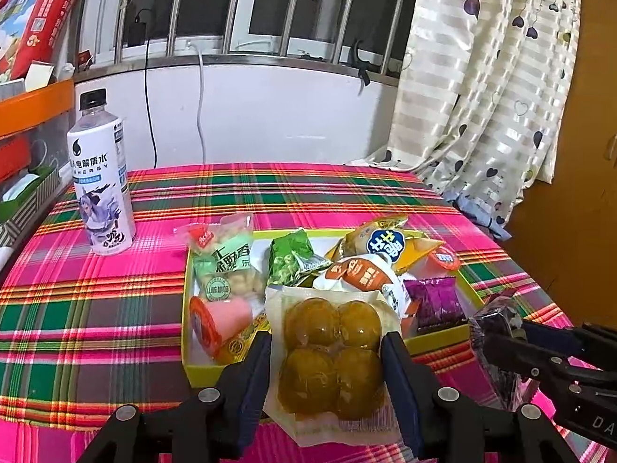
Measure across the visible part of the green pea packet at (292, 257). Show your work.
Real size ≈ 5.2 cm
Endpoints: (269, 256), (328, 259)
Size in pixels = √((328 - 269)² + (259 - 256)²) = 59 px
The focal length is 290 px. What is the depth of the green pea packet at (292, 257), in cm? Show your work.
Depth = focal length × real size / size in pixels = 290 × 5.2 / 59 = 25.6 cm
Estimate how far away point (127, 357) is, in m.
0.19
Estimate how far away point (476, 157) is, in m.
0.84
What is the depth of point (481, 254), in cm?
41.9
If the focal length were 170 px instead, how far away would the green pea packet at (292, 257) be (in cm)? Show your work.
Depth = focal length × real size / size in pixels = 170 × 5.2 / 59 = 15.0 cm
